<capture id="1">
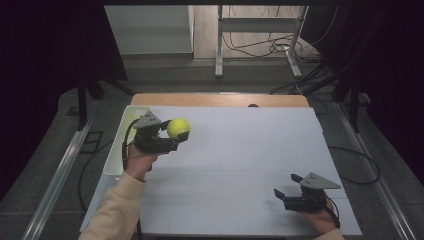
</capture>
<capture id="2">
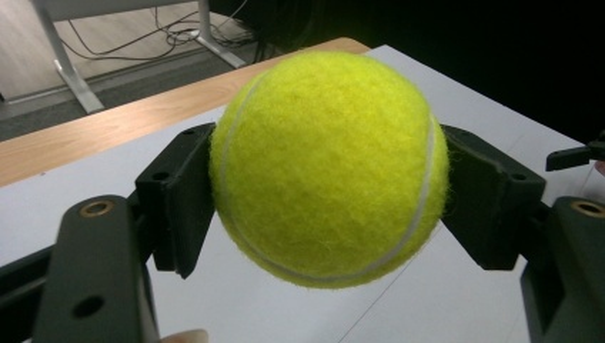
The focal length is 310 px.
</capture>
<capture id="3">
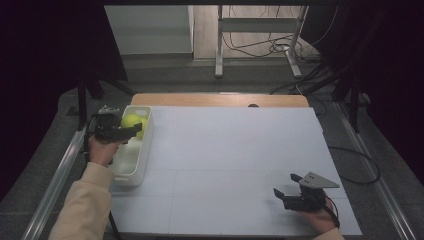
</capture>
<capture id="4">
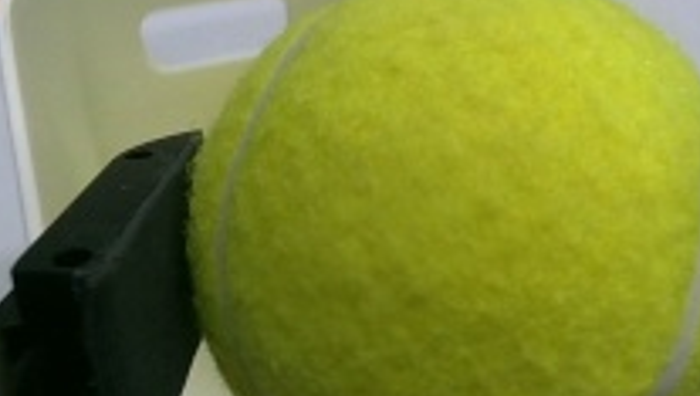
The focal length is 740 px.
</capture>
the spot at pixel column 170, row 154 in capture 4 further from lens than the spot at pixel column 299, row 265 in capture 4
Yes
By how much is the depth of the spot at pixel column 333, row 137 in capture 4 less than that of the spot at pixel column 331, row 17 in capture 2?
146.5 centimeters
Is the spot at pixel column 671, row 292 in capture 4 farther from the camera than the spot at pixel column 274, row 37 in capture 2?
No
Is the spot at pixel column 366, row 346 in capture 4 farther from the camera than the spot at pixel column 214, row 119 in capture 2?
No
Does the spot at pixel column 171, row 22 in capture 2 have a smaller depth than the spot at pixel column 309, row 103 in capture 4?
No
